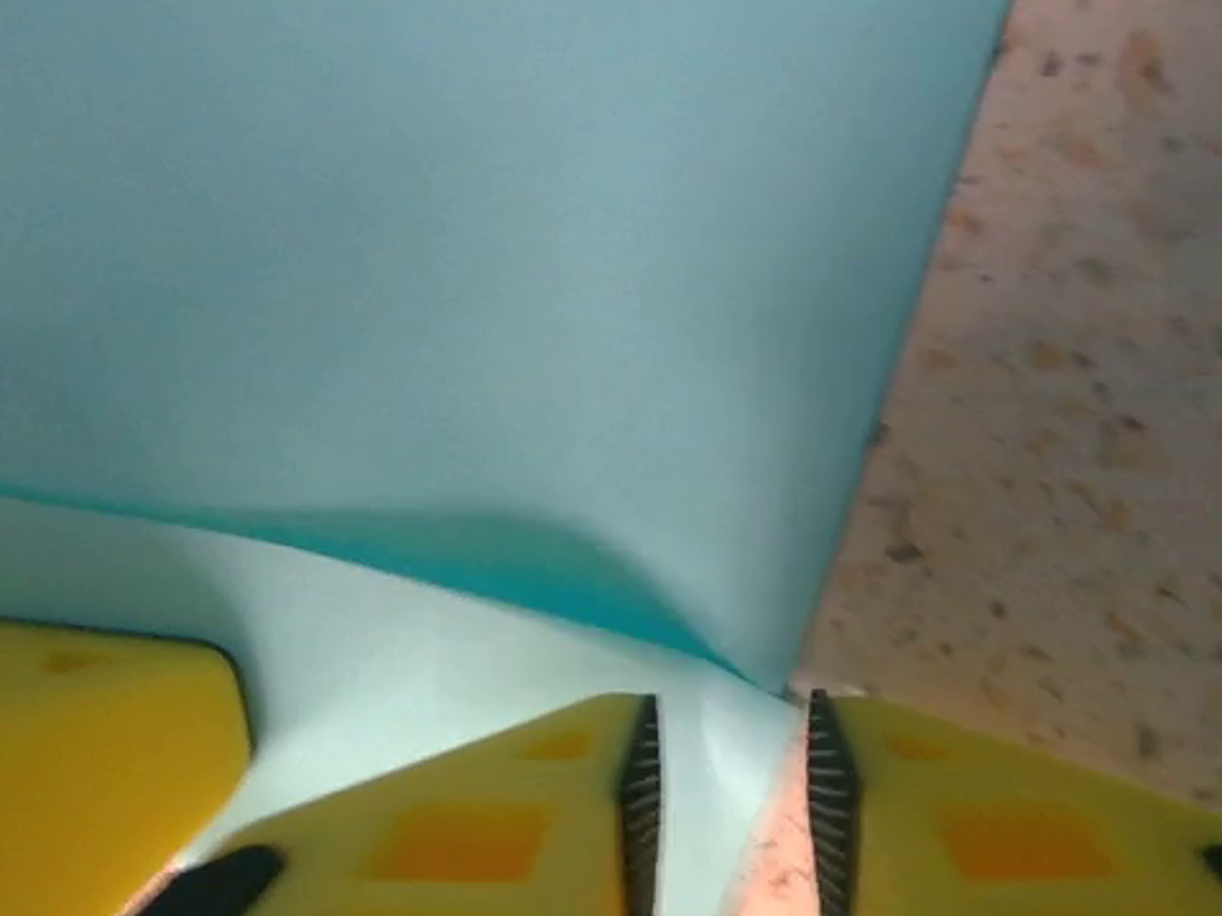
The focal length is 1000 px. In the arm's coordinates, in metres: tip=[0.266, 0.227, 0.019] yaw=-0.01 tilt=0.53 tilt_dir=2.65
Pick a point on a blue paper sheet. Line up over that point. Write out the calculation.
Blue paper sheet: at (447, 146)
Going straight down, the gripper lands at: (787, 684)
Error right in the picture ≈ -0.040 m
Error up in the picture ≈ 0.055 m
Picture right, in the arm's axes = (cos(yaw), sin(yaw)) = (cos(-0.01), sin(-0.01)) = (1.000, -0.010)
Picture up, in the arm's axes = (-sin(yaw), cos(yaw)) = (0.010, 1.000)
Move = error right · picture right + error up · picture up = -0.040 · (1.000, -0.010) + 0.055 · (0.010, 1.000) = (-0.039, 0.055) m
Target = tip + move = (0.266, 0.227) + (-0.039, 0.055) = (0.227, 0.282) m
Length of the move = √((-0.039)² + 0.055²) = 0.067 m
Lined up before the move (within 0.02 m)? 0.067 ≥ 0.02, so no
